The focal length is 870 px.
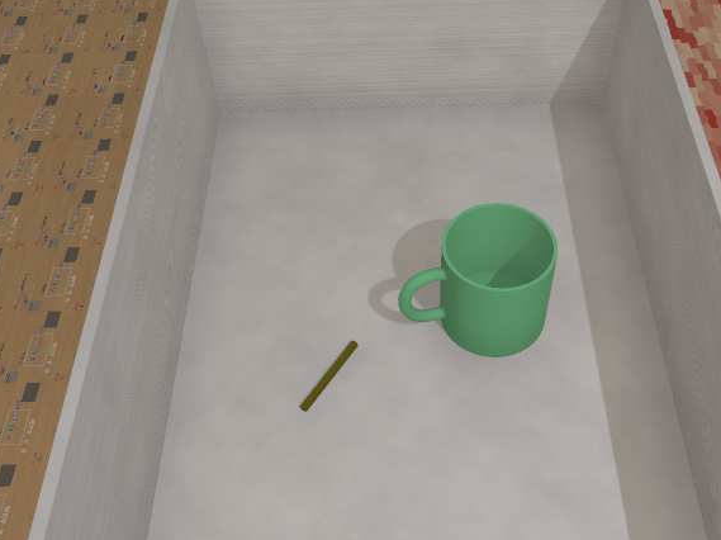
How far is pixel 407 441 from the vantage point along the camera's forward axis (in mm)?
646

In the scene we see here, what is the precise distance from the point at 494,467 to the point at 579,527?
0.07m

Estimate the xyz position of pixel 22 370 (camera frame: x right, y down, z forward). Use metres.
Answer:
(-0.581, 0.173, 1.510)

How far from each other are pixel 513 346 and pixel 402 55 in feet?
1.02

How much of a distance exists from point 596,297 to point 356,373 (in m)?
0.21

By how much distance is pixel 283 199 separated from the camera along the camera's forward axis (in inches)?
31.75

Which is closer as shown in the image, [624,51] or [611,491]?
[611,491]

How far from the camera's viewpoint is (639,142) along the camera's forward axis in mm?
731

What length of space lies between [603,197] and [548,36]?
159 millimetres

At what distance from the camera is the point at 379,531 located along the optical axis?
60.5 centimetres

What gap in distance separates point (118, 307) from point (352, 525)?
0.22 meters

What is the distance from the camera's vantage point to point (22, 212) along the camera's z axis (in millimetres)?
1745

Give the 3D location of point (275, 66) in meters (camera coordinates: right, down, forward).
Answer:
(-0.082, -0.196, 0.838)

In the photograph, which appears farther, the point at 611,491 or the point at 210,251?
the point at 210,251

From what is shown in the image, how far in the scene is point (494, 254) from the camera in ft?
2.35

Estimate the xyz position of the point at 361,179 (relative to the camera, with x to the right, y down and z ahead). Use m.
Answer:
(0.001, -0.085, 0.817)

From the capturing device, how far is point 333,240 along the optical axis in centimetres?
77.2

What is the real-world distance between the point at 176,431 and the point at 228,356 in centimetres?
7.3

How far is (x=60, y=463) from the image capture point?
466mm

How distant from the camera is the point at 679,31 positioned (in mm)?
935
